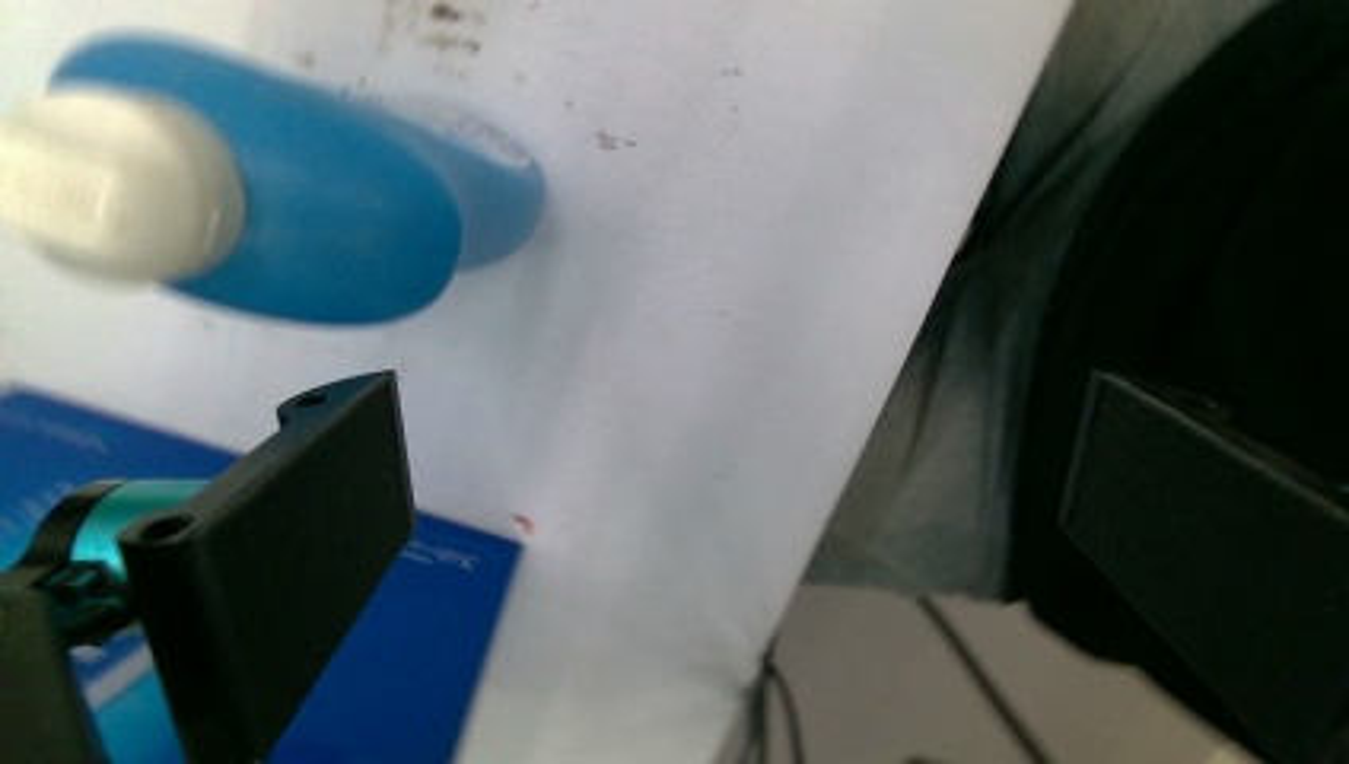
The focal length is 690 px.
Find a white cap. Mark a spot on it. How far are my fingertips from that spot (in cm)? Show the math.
Where the fingertips would meet: pixel (736, 394), depth ≈ 11.2 cm
White cap: pixel (112, 183), depth ≈ 10.8 cm
Ahead = object depth − fingertip depth = 10.8 − 11.2 = -0.4 cm
Right of the fingertips ≈ -9.8 cm
Down from the fingertips ≈ -3.3 cm
Straight-line distance = √(ahead² + right² + down²) = √((-0.4)² + (-9.8)² + (-3.3)²) = 10.3 cm
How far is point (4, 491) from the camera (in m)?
0.26
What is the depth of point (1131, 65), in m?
0.37
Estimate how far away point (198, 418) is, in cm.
32.7
